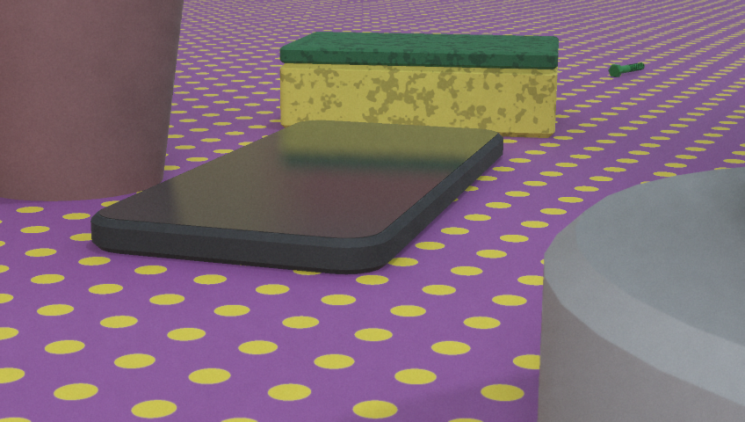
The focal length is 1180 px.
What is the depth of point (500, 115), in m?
0.43
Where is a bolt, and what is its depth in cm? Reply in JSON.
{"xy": [620, 70], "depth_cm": 59.5}
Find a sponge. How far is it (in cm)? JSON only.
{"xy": [423, 80], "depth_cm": 42.7}
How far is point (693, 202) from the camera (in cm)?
17.6
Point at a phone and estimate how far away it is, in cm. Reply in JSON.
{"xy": [304, 198], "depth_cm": 29.6}
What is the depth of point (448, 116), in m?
0.43
